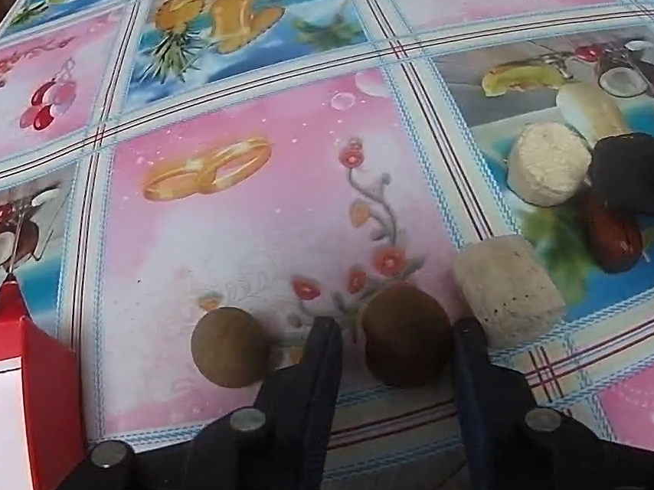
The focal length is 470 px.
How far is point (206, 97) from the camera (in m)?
0.195
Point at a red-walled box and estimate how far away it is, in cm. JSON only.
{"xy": [53, 380], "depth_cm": 10.4}
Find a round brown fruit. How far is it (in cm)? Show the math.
Position in the image: (407, 338)
Edge pixels: (399, 283), (415, 387)
Apparent size = √((415 - 399)² + (387 - 283)²) = 105 px
Actual size ≈ 2.7 cm
Depth = focal length × actual size / apparent size = 470 × 2.7 / 105 = 12.1 cm
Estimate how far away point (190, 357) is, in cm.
12.8
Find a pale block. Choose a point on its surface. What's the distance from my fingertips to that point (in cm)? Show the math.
Where the fingertips would meet: pixel (394, 331), depth ≈ 13.1 cm
Pale block: pixel (508, 292), depth ≈ 11.3 cm
Forward = object depth - fingertip depth = 11.3 - 13.1 = -1.8 cm
Right of the fingertips ≈ 2.8 cm
Down from the fingertips ≈ -1.4 cm
Total distance = √(forward² + right² + down²) = √((-1.8)² + 2.8² + (-1.4)²) = 3.6 cm
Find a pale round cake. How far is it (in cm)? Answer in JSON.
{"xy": [550, 163], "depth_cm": 14.7}
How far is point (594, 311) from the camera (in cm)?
13.0
